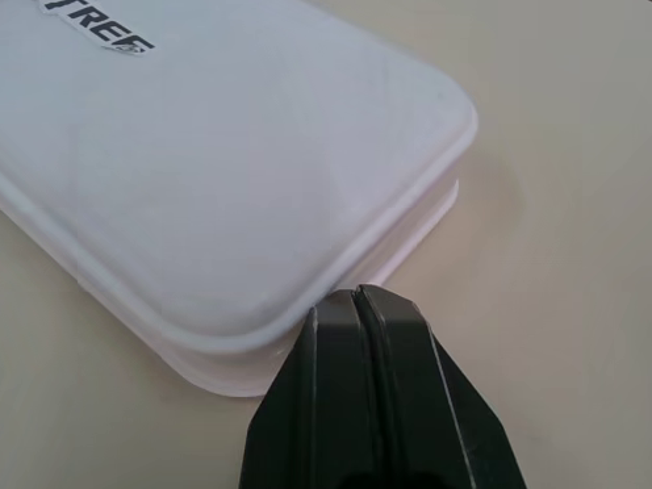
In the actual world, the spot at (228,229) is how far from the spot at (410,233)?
The distance is about 1.6 inches.
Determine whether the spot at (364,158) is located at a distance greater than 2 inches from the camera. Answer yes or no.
Yes.
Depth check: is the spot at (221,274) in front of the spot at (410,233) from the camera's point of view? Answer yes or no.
Yes.
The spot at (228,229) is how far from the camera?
I'd say 3.6 inches.
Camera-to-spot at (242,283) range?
Maybe 3.4 inches.
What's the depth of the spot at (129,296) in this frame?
It's 3.4 inches away.
